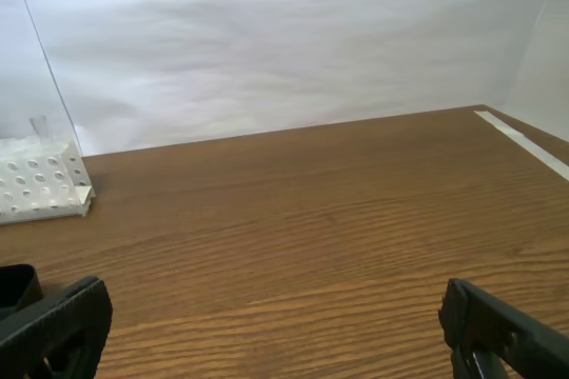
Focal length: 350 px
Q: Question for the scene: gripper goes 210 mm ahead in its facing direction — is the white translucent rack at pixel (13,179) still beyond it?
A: Yes.
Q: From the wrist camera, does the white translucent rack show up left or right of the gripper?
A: Left, no doubt.
